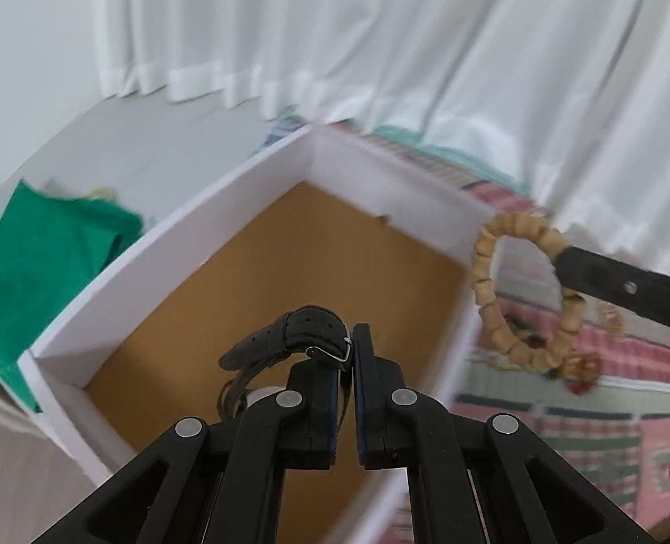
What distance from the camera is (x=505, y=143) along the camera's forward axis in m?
0.56

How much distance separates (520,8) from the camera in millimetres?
334

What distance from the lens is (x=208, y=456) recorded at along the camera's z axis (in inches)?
2.55

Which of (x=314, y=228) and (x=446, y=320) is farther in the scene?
(x=314, y=228)

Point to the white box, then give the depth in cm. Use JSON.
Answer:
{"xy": [413, 198], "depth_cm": 41.8}

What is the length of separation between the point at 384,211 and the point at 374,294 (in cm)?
13.4

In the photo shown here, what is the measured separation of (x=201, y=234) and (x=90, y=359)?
19.0cm

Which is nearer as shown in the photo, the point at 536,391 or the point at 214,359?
the point at 214,359

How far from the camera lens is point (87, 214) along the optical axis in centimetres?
36.4

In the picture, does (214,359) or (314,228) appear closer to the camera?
(214,359)

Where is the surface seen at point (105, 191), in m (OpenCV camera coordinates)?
(-0.383, -0.126, 0.431)

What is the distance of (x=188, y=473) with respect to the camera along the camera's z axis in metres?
0.05

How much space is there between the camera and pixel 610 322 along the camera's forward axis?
16.37 inches

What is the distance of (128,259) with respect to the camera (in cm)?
25.9

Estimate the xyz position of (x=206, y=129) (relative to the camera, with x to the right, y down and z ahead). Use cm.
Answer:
(-26.0, -28.1, 57.1)

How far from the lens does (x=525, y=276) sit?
17.77 inches

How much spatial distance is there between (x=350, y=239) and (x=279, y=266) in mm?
106

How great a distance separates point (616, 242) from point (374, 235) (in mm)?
554

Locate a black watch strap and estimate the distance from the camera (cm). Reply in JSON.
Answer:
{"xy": [286, 336], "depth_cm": 9.8}

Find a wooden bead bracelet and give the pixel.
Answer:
[492,302]
